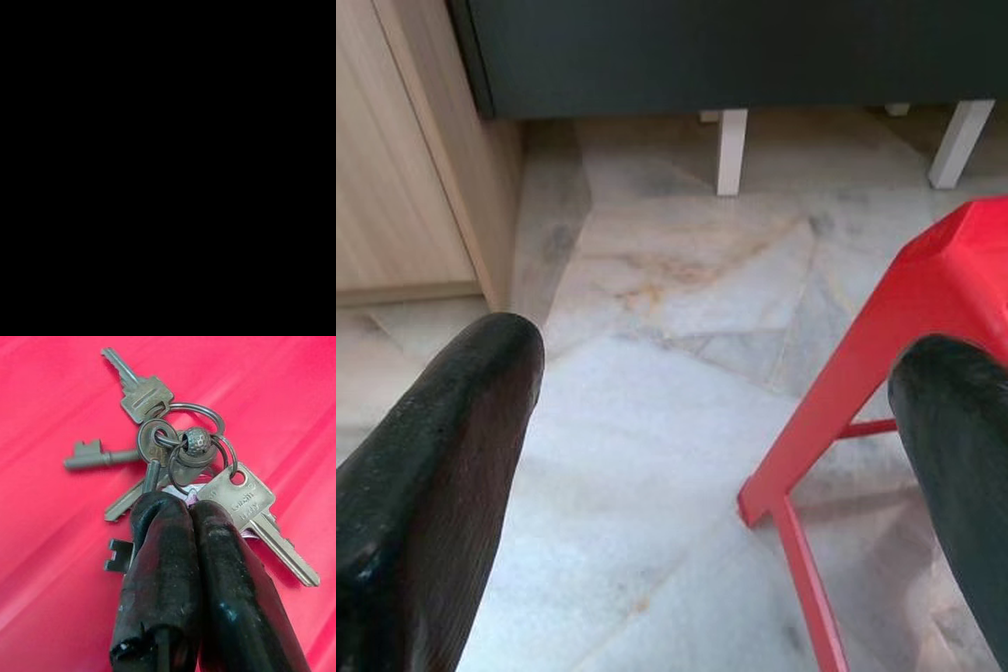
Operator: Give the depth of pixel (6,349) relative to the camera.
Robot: roughly 0.141 m
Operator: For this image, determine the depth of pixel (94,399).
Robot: roughly 0.134 m
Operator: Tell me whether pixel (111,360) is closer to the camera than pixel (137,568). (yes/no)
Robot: no
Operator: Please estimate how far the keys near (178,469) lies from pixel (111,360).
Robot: roughly 0.068 m
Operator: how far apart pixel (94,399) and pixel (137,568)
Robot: roughly 0.101 m
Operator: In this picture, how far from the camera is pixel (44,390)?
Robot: roughly 0.134 m
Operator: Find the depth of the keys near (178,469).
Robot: roughly 0.119 m
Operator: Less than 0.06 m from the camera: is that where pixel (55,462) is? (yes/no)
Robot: no
